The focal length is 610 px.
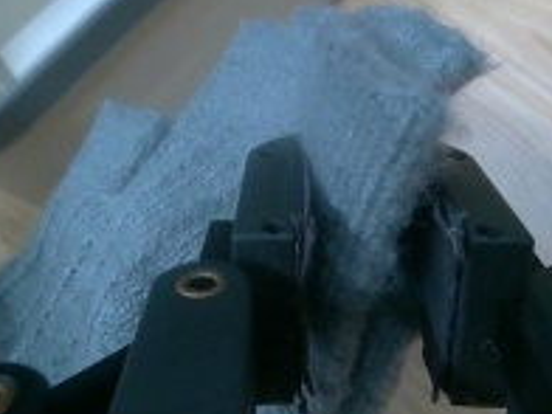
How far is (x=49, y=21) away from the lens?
369 mm

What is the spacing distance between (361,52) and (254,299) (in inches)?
1.75

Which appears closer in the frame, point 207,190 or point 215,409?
point 215,409

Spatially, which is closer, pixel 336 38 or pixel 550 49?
pixel 336 38

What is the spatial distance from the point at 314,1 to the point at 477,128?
97 millimetres

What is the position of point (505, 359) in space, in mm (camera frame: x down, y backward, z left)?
(18, -75, -28)

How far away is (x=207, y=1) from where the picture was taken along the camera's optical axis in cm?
23.0

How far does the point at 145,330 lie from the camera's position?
0.211 feet

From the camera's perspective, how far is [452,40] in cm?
10.0

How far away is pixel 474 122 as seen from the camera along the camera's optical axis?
0.230 m

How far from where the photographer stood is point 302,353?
0.081 meters

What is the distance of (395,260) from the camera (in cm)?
9.1

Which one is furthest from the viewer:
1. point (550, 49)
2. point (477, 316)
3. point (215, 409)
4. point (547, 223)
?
point (550, 49)

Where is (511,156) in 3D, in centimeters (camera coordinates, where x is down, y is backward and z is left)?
(-1.9, -21.9, -8.6)

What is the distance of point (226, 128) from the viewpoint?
10.8cm

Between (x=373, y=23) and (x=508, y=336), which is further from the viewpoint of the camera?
(x=373, y=23)

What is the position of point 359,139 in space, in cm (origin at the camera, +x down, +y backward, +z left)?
(-1.0, -9.1, -1.2)

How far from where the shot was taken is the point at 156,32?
0.224 metres

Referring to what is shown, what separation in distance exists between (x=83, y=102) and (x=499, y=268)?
18.3cm

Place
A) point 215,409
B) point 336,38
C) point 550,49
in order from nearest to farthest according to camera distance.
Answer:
point 215,409 → point 336,38 → point 550,49

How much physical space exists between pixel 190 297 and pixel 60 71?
16.2 cm

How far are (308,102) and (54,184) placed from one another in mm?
170

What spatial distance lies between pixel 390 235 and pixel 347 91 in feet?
0.076
